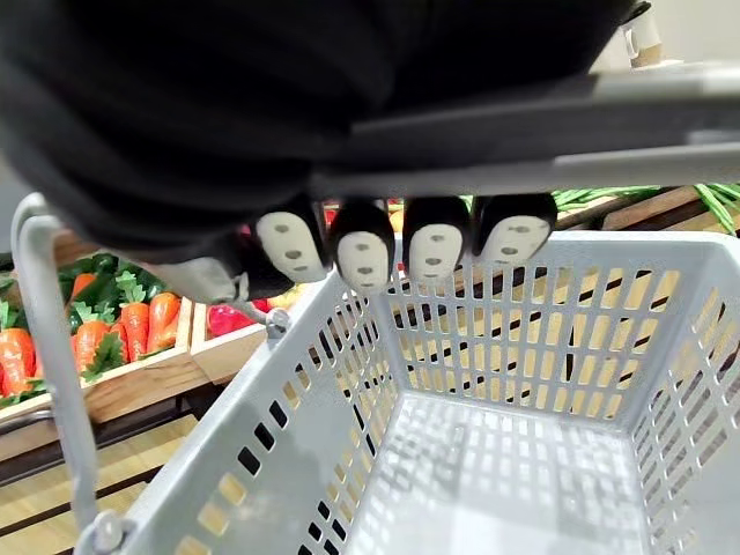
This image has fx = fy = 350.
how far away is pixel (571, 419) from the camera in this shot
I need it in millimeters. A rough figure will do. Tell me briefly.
329 mm from the camera.
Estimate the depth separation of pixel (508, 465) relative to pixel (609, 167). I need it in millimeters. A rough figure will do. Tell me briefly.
About 253 mm further away.
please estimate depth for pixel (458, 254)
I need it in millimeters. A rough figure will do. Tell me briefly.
Somewhere near 87 mm.
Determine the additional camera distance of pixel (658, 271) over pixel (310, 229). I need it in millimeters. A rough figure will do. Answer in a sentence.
It's 147 mm deeper.
